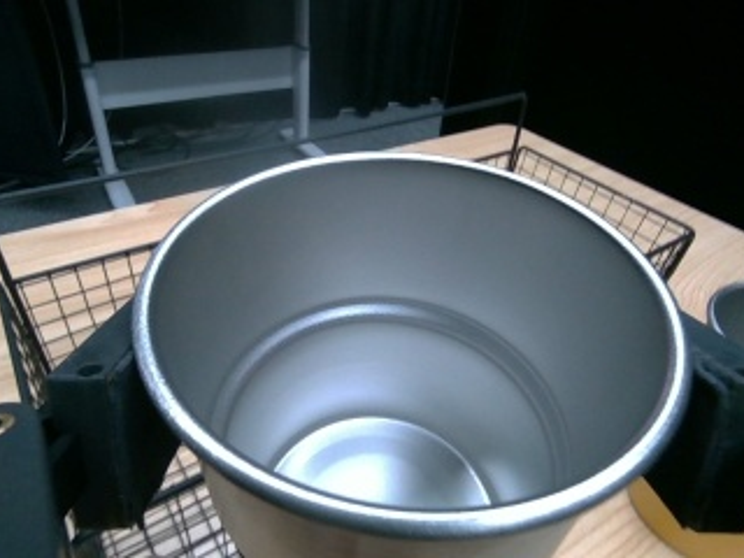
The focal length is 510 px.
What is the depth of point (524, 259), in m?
0.091
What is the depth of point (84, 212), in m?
1.562
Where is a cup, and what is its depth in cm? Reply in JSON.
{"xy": [403, 349], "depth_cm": 11.0}
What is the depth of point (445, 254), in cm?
9.8
